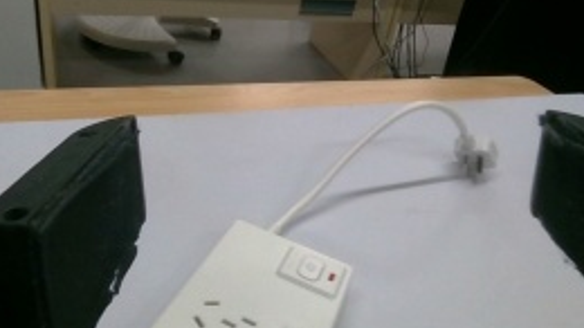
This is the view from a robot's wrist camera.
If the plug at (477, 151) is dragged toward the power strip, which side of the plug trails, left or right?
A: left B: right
B
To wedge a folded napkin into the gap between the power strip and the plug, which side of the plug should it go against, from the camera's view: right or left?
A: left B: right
A
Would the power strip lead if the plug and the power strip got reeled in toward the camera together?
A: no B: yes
B
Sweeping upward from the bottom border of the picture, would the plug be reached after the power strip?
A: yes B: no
A
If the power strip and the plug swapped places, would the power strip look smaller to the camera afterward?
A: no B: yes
B
